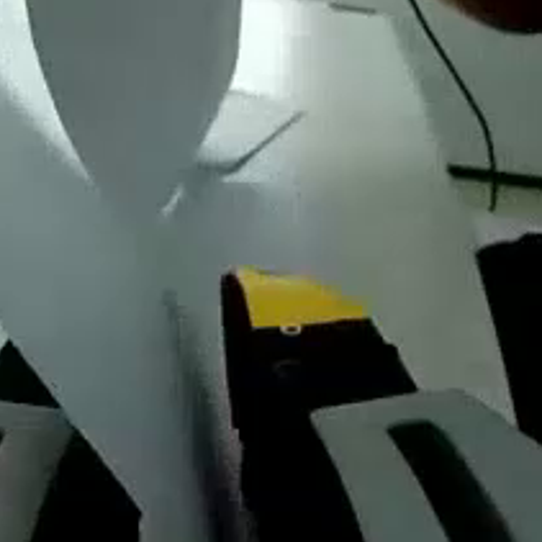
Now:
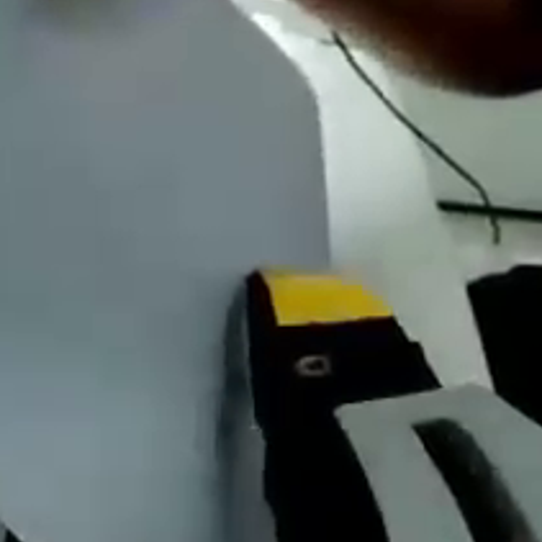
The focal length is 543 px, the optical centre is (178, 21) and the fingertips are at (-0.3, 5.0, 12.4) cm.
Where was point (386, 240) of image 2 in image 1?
[394, 207]
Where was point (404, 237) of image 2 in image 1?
[410, 205]
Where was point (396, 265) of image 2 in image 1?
[404, 233]
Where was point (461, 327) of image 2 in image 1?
[465, 301]
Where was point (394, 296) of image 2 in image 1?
[402, 265]
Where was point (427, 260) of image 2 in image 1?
[435, 229]
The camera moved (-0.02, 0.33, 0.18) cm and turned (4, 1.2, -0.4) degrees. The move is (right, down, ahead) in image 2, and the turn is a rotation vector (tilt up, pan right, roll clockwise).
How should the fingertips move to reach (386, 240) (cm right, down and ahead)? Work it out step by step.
Same point in image 1: (394, 207)
Lens distortion: too large to triangulate
Depth ≈ 29.0 cm
Right of the camera ≈ 12.5 cm
Down from the camera ≈ 13.1 cm
From the fingertips = (right, down, depth) − fingertips = (12.5, 13.1, 29.0) − (-0.3, 5.0, 12.4) = (12.8, 8.1, 16.6) cm
Between the fingers? no
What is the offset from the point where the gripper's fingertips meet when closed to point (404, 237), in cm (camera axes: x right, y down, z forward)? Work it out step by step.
Same point in image 1: (410, 205)
Lens distortion: too large to triangulate
Depth ≈ 29.2 cm
Right of the camera ≈ 13.8 cm
Down from the camera ≈ 13.2 cm
From the fingertips = (right, down, depth) − fingertips = (13.8, 13.2, 29.2) − (-0.3, 5.0, 12.4) = (14.1, 8.2, 16.8) cm
Between the fingers? no
